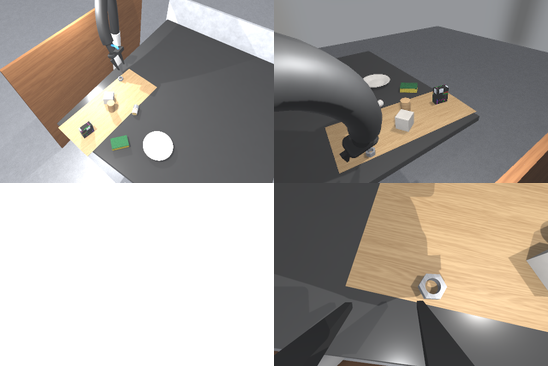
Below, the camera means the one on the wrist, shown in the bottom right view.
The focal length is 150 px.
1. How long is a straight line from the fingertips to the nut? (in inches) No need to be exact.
approx. 3 inches
